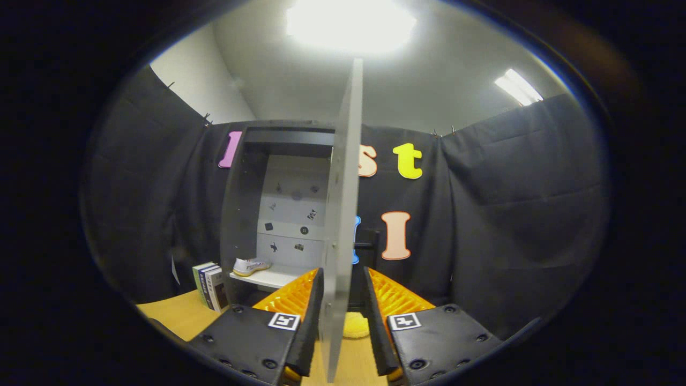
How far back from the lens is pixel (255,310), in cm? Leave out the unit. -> 6.1
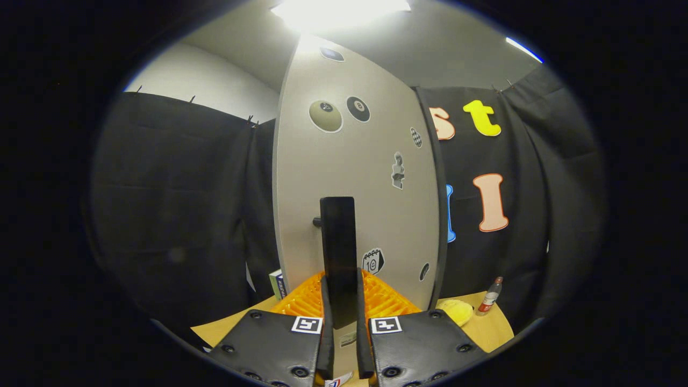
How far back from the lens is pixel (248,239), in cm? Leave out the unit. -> 74.9
